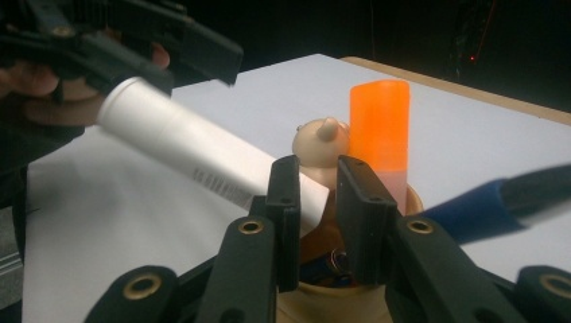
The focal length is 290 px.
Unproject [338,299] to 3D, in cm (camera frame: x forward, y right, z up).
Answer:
(8.8, 1.6, -4.1)

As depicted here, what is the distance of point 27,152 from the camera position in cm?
19.9

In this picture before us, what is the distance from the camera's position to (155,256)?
197 millimetres

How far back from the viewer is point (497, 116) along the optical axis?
355 millimetres

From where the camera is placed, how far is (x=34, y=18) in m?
0.122

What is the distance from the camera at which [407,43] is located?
1.375m

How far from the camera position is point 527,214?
6.9 centimetres

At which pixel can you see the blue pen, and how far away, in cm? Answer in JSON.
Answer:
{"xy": [500, 195], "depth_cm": 7.6}

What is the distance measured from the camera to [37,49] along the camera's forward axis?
4.65 inches

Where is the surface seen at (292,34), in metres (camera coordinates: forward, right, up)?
(1.239, 0.033, 0.546)

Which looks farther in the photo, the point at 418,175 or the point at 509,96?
the point at 509,96

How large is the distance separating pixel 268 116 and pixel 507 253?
0.271 meters

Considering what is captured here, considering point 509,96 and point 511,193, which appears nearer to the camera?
point 511,193

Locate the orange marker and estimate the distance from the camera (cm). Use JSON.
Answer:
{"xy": [377, 135], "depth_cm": 10.6}

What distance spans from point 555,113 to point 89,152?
0.583 metres

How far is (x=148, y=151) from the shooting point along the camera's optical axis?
12.2 cm

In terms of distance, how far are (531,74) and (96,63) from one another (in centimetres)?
201.2

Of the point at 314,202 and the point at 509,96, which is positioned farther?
the point at 509,96

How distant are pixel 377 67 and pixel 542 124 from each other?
0.304 meters
